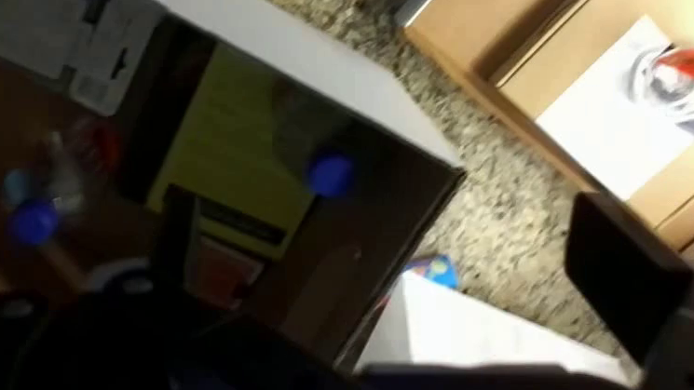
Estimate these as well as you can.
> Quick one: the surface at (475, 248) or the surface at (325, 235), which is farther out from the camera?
The surface at (475, 248)
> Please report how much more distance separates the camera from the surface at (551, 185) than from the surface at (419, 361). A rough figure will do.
Roughly 0.13 m
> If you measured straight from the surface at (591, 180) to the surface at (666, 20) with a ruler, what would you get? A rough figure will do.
Roughly 0.16 m
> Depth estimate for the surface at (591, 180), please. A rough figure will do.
Roughly 0.69 m
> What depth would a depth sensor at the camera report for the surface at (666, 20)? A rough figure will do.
Roughly 0.63 m
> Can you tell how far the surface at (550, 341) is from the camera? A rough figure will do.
Roughly 0.71 m
